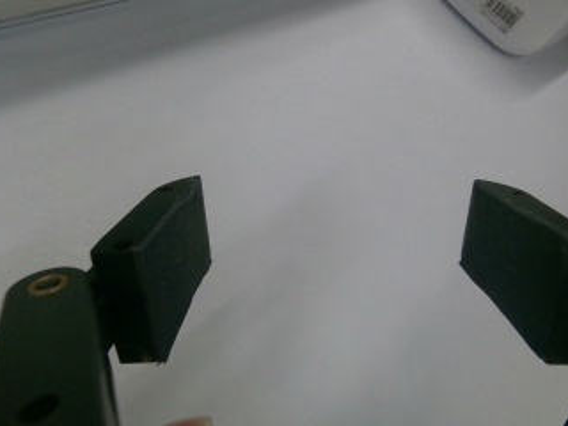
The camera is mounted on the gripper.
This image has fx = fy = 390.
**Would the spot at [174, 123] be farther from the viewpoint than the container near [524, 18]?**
no

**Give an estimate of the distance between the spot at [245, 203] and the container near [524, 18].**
23.8 centimetres

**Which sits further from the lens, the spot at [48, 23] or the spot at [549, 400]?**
the spot at [48, 23]

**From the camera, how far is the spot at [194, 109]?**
19.2 centimetres

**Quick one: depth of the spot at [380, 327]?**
16.0 centimetres

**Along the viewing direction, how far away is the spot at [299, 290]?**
16.0 centimetres

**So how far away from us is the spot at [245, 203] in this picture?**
17.4 centimetres

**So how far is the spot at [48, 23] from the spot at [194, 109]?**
8.3 centimetres

